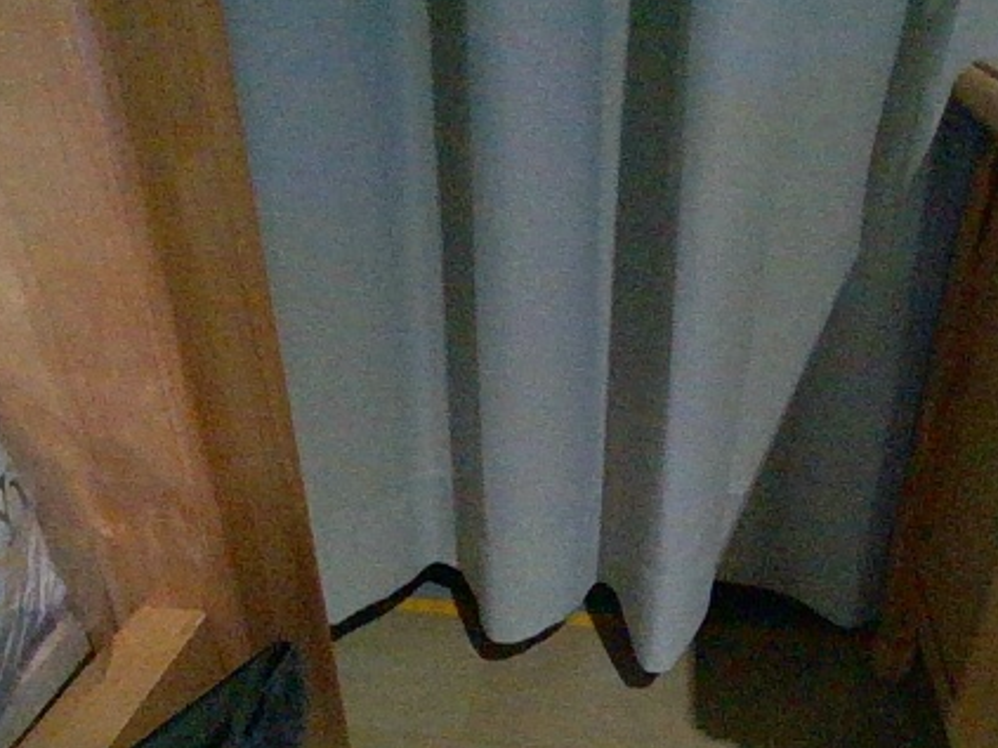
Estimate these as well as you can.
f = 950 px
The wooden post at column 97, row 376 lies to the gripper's left.
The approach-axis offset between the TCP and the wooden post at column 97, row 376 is 187 millimetres.
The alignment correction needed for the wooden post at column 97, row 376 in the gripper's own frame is 159 millimetres to the left and 45 millimetres down.
